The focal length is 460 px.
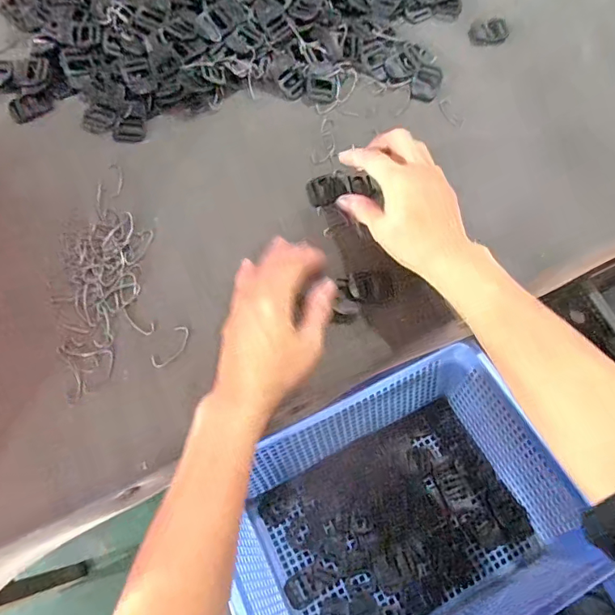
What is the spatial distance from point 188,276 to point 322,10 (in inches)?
12.62

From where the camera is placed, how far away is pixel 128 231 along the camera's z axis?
16.97 inches

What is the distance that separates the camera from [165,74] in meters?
0.484

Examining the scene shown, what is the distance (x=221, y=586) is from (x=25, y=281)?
29.6 centimetres

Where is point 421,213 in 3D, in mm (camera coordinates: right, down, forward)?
(88, -71, 353)

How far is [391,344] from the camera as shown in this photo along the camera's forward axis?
384 mm

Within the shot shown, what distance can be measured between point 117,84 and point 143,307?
0.236 meters

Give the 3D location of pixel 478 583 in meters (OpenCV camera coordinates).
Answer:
(0.168, 0.272, 0.417)

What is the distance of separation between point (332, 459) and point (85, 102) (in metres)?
0.432

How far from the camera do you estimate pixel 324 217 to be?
43.1 cm

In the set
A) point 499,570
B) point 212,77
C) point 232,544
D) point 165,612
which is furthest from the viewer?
point 212,77

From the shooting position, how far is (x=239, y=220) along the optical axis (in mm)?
441

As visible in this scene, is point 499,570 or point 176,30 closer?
point 499,570

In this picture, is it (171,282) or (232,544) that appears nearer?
(232,544)

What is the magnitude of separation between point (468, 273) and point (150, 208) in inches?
11.30

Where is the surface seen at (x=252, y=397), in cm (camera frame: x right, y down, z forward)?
(-3.7, 6.2, 31.3)

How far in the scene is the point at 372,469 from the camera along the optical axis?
47.2 centimetres

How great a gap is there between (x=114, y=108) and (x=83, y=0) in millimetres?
136

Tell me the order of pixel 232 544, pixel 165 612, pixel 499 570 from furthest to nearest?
pixel 499 570, pixel 232 544, pixel 165 612

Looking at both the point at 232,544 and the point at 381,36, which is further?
the point at 381,36

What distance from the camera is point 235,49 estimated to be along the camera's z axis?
49.2 centimetres

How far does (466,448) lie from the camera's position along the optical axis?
0.477 m

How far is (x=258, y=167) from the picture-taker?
18.17 inches
